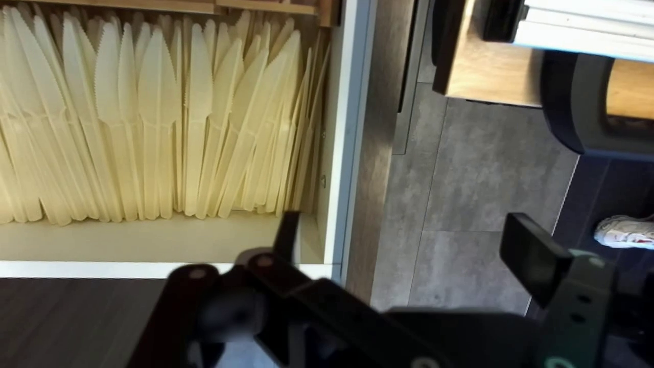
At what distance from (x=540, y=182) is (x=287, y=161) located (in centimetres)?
100.8

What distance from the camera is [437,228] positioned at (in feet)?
3.636

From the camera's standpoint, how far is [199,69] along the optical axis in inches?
10.53

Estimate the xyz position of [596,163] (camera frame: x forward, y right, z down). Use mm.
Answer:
(1083, 770, -63)

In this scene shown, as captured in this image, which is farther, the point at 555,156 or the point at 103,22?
the point at 555,156

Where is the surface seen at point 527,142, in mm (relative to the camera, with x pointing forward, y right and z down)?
(1034, 543, -118)

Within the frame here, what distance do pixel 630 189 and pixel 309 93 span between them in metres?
1.241

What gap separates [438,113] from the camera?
0.981 metres

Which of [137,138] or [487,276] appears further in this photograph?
[487,276]

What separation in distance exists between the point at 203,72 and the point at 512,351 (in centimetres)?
25.7

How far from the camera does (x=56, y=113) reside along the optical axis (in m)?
0.264

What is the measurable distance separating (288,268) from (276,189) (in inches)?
8.33

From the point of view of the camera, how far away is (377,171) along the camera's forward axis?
224 mm

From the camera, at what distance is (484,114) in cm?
99.1

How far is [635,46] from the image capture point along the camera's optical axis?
0.252 m

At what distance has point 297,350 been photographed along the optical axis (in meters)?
0.099

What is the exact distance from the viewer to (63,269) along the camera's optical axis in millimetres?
272

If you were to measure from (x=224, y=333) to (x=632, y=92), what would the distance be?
1.117ft

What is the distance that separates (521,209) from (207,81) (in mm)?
1073

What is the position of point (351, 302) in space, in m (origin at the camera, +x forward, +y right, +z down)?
(0.090, 0.005, 0.028)

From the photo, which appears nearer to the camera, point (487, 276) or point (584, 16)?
point (584, 16)
